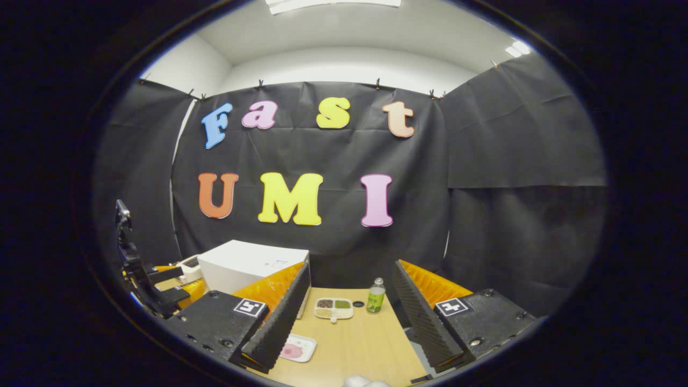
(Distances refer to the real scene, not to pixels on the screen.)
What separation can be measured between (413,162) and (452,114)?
1.544ft

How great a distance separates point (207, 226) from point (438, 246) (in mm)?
1386

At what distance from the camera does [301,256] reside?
64.5cm

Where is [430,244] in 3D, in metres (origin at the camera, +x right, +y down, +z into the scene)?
(0.482, 0.303, 0.879)

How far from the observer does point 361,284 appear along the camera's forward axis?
2.882 ft

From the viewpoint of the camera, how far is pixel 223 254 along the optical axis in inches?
21.11

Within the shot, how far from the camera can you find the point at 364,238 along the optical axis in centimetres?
88.9

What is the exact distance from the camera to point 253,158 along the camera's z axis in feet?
2.863

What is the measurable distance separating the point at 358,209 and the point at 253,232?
24.18 inches

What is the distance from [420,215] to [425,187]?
0.602ft

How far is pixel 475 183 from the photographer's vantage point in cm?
67.7

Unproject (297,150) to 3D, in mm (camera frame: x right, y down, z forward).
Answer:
(-271, -294, 885)

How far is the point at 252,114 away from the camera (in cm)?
85.9

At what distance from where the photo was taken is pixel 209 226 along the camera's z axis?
769 mm

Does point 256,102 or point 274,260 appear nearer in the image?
point 274,260

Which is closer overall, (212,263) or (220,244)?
(212,263)

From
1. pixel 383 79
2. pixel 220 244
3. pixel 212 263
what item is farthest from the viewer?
pixel 383 79

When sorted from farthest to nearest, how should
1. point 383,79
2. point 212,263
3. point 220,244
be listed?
point 383,79 > point 220,244 > point 212,263

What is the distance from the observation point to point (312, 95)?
0.889 m

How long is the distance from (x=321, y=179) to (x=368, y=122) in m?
0.461

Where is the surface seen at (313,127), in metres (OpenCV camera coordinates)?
(-0.192, -0.459, 0.893)

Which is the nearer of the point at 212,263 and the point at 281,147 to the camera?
the point at 212,263

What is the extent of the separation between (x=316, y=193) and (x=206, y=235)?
74.6 cm
